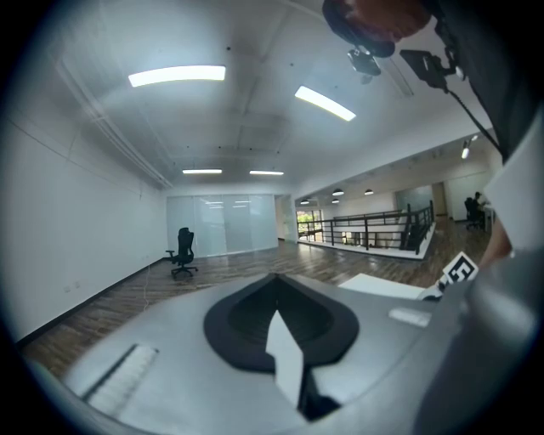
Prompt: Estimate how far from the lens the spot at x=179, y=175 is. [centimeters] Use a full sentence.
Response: The distance between the lens and the spot at x=179, y=175 is 389.9 centimeters.

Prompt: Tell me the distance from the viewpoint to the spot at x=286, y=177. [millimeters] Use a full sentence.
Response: The estimated depth of the spot at x=286, y=177 from the camera is 5451 millimeters.

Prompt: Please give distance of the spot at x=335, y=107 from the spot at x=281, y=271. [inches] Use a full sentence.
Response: As the crow flies, the spot at x=335, y=107 to the spot at x=281, y=271 is 119.3 inches.

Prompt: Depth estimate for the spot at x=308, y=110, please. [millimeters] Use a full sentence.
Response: The spot at x=308, y=110 has a depth from the camera of 2388 millimeters.

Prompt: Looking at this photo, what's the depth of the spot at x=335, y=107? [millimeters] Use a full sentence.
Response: The spot at x=335, y=107 appears at a camera distance of 1441 millimeters.

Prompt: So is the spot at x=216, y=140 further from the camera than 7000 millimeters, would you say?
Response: No.

